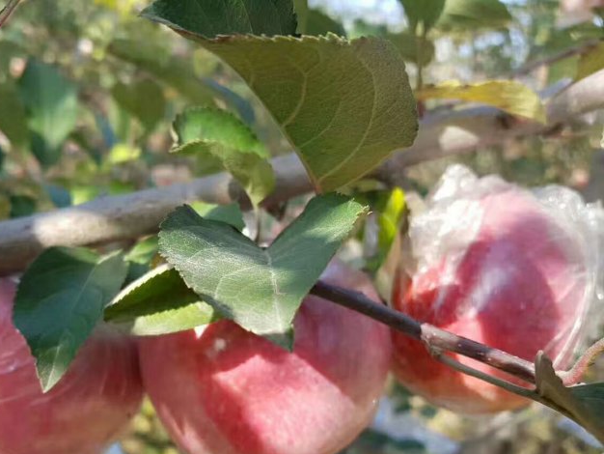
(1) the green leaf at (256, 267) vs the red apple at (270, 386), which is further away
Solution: The red apple is more distant.
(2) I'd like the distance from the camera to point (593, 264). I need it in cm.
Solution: I'd say 43.3 centimetres.
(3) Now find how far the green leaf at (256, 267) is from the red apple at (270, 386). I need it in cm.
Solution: I get 9.9 centimetres.
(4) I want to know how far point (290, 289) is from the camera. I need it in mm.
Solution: It's about 278 millimetres away.
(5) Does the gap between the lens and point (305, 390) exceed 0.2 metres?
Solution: yes
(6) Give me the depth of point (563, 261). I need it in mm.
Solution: The camera is 425 millimetres from point (563, 261).
